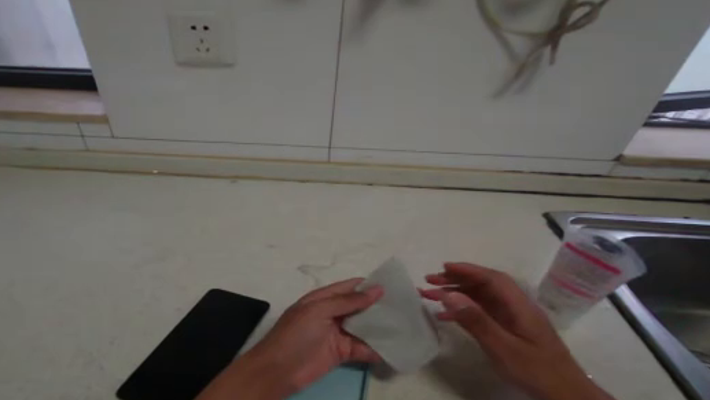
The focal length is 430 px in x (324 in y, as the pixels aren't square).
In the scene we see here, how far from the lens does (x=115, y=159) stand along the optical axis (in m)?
0.710

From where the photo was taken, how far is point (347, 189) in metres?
0.718

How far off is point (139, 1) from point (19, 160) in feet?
1.474

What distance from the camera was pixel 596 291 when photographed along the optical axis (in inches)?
16.44

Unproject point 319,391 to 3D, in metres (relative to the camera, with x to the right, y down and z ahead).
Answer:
(-0.032, 0.216, 0.355)

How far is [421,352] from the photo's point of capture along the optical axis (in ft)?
1.163

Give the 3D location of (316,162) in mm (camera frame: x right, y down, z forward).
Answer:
(-69, -81, 714)

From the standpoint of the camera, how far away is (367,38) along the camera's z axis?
1.939ft

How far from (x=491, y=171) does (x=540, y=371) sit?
1.581ft

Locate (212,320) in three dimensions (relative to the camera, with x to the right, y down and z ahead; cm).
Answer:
(-14.6, 16.3, 41.3)

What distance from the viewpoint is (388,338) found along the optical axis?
354 mm

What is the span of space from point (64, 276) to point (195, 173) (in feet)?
1.063

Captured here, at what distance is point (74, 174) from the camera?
718 mm

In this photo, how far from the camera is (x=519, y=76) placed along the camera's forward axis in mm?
632

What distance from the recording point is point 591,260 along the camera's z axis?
0.411 metres
